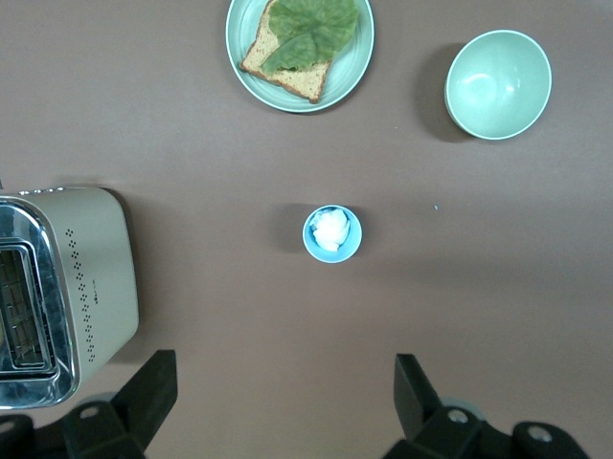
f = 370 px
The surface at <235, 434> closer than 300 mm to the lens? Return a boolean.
False
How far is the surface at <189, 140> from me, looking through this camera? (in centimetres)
54.5 cm.
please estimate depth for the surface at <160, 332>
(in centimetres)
Roughly 60.2 cm.
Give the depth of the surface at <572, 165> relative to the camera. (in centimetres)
Maybe 54.2 cm.
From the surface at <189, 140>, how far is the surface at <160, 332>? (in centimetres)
About 31.1 cm apart.
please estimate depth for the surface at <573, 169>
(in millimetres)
It's 543 mm away.
